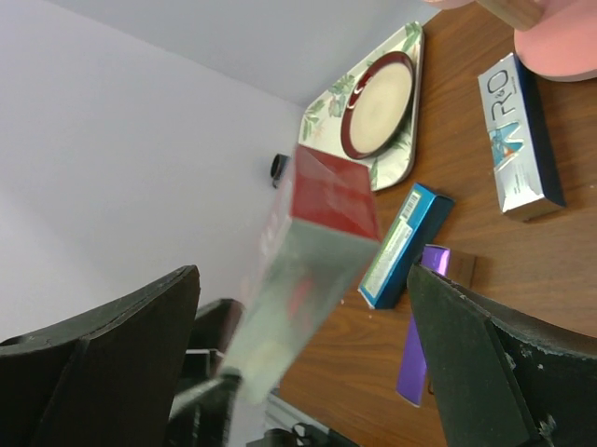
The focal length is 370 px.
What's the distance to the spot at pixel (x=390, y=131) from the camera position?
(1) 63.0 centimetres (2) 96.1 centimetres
(1) 63.0 centimetres
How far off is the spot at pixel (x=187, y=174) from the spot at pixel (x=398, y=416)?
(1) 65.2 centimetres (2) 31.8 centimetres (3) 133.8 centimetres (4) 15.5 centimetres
(1) 65.2 centimetres
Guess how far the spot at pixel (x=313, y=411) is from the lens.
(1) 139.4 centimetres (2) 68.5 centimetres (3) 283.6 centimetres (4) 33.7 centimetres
(2) 68.5 centimetres
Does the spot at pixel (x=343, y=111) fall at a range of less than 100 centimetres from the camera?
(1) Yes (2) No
(1) Yes
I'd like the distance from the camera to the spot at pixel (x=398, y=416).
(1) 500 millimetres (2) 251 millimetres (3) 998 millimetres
(1) 500 millimetres
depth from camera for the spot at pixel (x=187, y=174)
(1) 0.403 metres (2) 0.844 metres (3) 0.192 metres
(2) 0.844 metres
